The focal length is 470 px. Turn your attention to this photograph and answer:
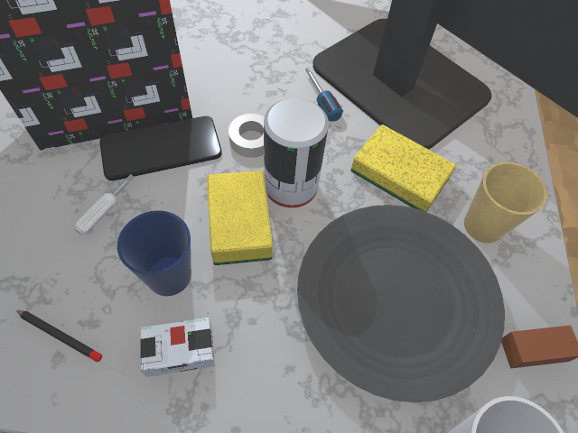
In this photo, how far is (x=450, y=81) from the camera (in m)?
0.672

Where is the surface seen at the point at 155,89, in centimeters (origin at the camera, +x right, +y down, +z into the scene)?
(-16.0, -15.2, 56.6)

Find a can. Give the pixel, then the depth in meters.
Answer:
[293,151], 0.467 meters

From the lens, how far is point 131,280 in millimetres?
510

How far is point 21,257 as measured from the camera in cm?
51.9

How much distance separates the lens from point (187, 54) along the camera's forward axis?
0.691 metres

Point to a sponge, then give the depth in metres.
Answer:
(402,168), 0.566 metres

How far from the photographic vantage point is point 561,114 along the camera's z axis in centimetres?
174.3

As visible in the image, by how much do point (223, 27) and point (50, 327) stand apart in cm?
49.4

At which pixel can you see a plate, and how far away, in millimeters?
(401,303), 506 millimeters

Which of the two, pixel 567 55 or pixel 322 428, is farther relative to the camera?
pixel 567 55

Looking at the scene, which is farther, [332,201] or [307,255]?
[332,201]

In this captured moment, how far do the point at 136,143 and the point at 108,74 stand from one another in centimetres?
9.5

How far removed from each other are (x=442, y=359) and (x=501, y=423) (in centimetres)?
8.3

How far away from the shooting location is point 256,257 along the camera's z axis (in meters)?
0.518

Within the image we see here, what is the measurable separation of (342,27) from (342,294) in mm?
443

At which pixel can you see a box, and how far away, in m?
(176, 346), 0.450 m

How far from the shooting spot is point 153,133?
1.982ft

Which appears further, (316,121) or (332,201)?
(332,201)

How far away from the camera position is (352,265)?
52.6 centimetres

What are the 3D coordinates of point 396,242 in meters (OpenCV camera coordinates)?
(0.123, 0.029, 0.541)
